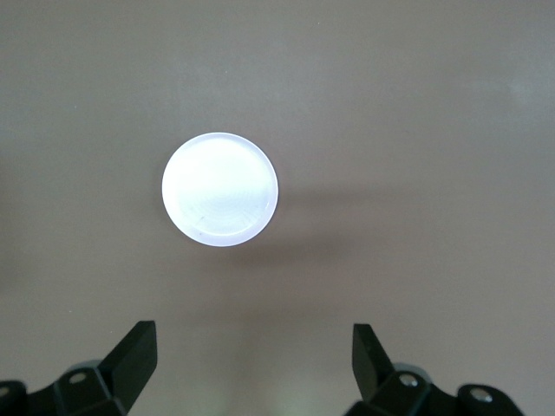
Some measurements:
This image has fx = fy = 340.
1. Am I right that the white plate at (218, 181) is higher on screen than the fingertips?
Yes.
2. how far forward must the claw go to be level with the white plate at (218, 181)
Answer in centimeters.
About 40.1 cm along the axis.
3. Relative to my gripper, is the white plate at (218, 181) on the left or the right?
Left.
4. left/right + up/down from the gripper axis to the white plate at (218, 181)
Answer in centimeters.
The gripper should go 8.5 cm to the left and 6.0 cm up.
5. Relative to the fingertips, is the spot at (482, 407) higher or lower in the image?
In the image, the spot at (482, 407) appears lower than the fingertips.
